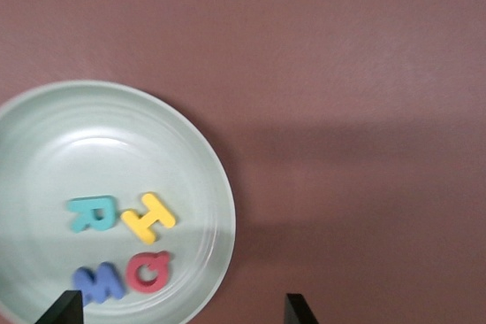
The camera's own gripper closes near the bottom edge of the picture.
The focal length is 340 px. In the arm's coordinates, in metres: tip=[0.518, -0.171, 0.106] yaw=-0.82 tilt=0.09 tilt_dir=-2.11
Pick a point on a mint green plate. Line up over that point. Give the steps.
Mint green plate: pixel (68, 141)
Going straight down, the gripper lands at: (189, 237)
Gap right in the picture ≈ -0.087 m
Gap up in the picture ≈ 0.077 m
Picture right, in the arm's axes = (cos(yaw), sin(yaw)) = (cos(-0.82), sin(-0.82)) = (0.682, -0.731)
Picture up, in the arm's axes = (-sin(yaw), cos(yaw)) = (0.731, 0.682)
Move = gap right * picture right + gap up * picture up = -0.087 * (0.682, -0.731) + 0.077 * (0.731, 0.682) = (-0.003, 0.116) m
Goal = tip + move = (0.518, -0.171) + (-0.003, 0.116) = (0.515, -0.055) m
Length of the move = sqrt((-0.003)^2 + 0.116^2) = 0.116 m
Lined up already (within 0.02 m)? 0.116 >= 0.02, so no
